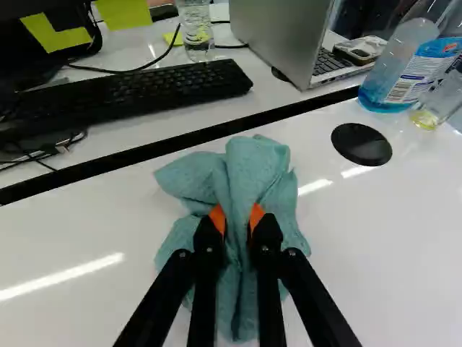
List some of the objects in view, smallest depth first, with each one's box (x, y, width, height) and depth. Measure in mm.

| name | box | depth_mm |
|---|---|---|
| blue liquid plastic bottle | [358, 18, 82, 95] | 259 |
| black keyboard | [0, 59, 253, 84] | 267 |
| black round grommet | [331, 123, 61, 43] | 270 |
| yellow sticky note | [95, 0, 57, 30] | 275 |
| silver laptop | [230, 0, 143, 90] | 294 |
| black keyboard | [313, 48, 39, 28] | 358 |
| black round grommet | [271, 67, 19, 15] | 366 |
| yellow sticky note | [162, 32, 21, 14] | 454 |

